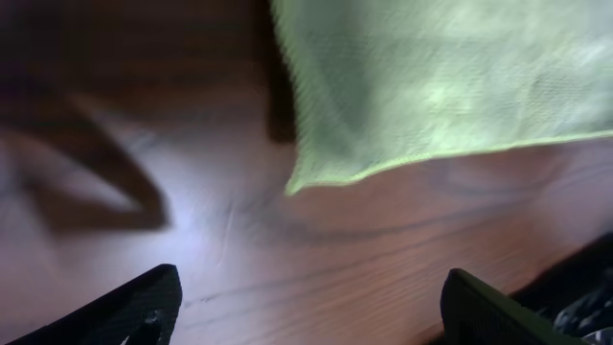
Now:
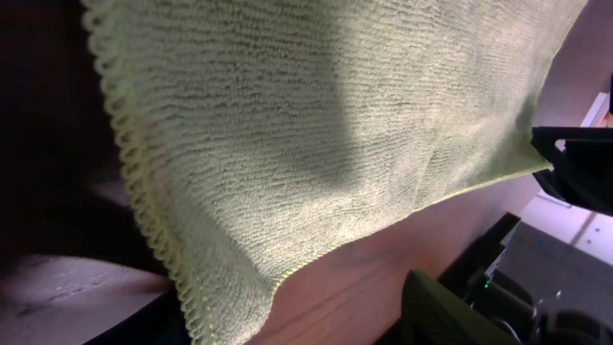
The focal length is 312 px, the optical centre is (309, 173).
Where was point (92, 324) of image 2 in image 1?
[241, 151]
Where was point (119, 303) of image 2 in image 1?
[257, 140]
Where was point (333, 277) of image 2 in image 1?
[429, 197]
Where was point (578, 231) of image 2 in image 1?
out of view
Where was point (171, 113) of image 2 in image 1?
out of view
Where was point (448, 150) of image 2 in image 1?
[558, 76]
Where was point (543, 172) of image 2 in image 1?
out of view
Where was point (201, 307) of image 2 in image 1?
[314, 146]
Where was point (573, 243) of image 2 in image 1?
out of view
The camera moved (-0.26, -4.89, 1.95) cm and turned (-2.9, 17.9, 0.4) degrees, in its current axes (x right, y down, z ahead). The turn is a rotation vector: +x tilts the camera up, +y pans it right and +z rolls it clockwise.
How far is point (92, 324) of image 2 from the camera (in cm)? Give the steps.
Match in image 1: (241, 151)
Lens distortion: small
With the camera's turn undone = (241, 151) rotated by (2.9, -17.9, -0.4) degrees = (126, 132)
Shift in y = 132 - 324 = -192 px
Pixels from centre = 132 - 173 = -41 px
Depth = (focal length * move down - pixels from centre * move ahead) / shift = (312 * (-4.89) - (-41) * 1.95) / (-192) = (-1525.68 - (-79.95)) / (-192) = -1445.73 / (-192) = 7.5 cm
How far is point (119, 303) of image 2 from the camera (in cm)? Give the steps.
Match in image 1: (257, 140)
Lens distortion: small
With the camera's turn undone = (257, 140) rotated by (2.9, -17.9, -0.4) degrees = (146, 120)
Shift in y = 120 - 303 = -183 px
Pixels from centre = 120 - 173 = -53 px
Depth = (focal length * move down - pixels from centre * move ahead) / shift = (312 * (-4.89) - (-53) * 1.95) / (-183) = (-1525.68 - (-103.35)) / (-183) = -1422.33 / (-183) = 7.8 cm
